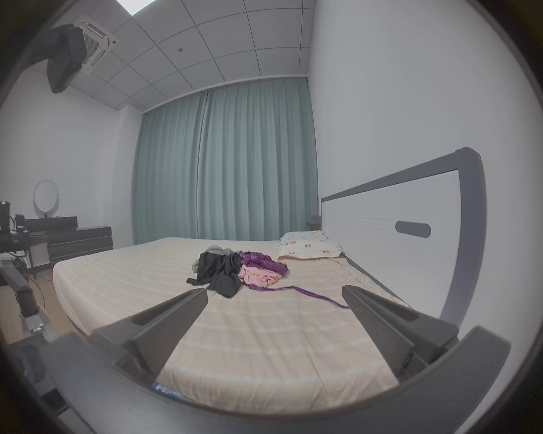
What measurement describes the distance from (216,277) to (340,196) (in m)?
0.95

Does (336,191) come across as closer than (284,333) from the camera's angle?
No

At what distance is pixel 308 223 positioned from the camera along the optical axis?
188.4 cm

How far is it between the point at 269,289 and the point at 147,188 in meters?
2.80

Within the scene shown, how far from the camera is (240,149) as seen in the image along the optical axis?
192.1cm

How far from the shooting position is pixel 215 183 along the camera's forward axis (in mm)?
1975

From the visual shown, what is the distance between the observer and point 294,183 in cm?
190.2

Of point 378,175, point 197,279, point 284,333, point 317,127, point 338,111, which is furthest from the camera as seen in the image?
point 317,127

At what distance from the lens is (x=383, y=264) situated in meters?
0.49

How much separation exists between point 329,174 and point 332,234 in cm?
56.6

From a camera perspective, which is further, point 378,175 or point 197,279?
point 197,279

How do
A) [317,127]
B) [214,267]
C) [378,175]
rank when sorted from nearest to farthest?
[378,175] → [214,267] → [317,127]

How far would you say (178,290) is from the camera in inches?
20.49

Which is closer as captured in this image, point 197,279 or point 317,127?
point 197,279

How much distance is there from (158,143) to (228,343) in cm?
309.3

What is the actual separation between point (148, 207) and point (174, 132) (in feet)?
4.52

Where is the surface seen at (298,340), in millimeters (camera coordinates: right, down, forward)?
(69, 311, 299)

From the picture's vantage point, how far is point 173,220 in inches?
81.58

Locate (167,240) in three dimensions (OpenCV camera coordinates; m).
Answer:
(-1.226, 0.277, 1.510)

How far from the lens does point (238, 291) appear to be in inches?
22.08

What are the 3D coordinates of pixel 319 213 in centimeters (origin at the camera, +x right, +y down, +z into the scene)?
(61.9, -4.9, 183.4)

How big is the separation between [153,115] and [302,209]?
342.0 centimetres

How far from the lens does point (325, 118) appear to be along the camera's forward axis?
1.27m
